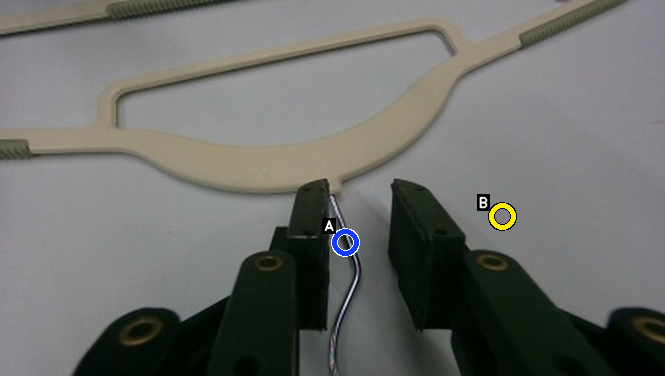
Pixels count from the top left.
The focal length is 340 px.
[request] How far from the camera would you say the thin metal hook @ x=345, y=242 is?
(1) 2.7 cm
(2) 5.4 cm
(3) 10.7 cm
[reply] (3) 10.7 cm
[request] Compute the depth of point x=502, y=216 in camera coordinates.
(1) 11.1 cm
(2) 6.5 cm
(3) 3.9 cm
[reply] (1) 11.1 cm
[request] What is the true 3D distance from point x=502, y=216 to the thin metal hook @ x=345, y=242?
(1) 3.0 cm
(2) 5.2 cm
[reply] (2) 5.2 cm
